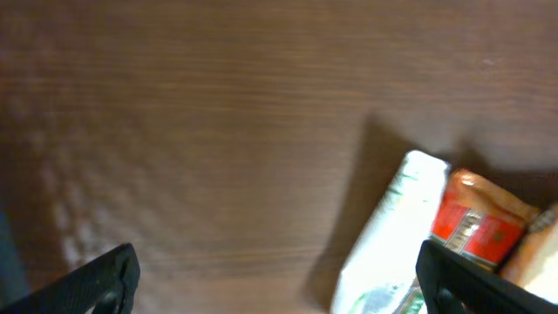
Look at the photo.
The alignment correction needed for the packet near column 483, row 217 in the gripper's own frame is 191 mm to the right and 93 mm down.
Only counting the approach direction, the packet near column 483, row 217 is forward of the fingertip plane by 141 mm.
